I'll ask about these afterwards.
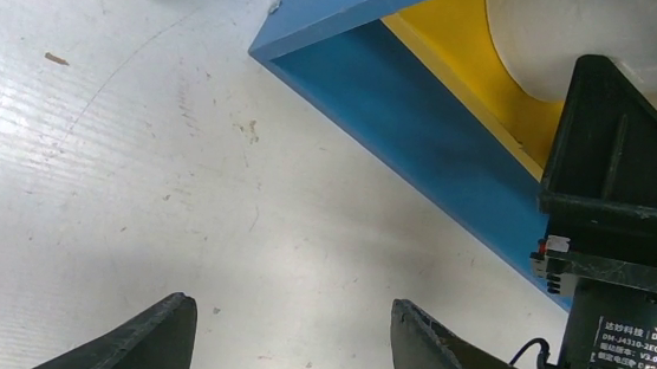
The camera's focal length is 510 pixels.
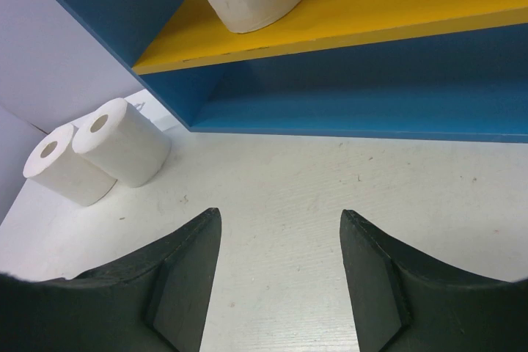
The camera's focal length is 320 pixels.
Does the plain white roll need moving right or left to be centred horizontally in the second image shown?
Right

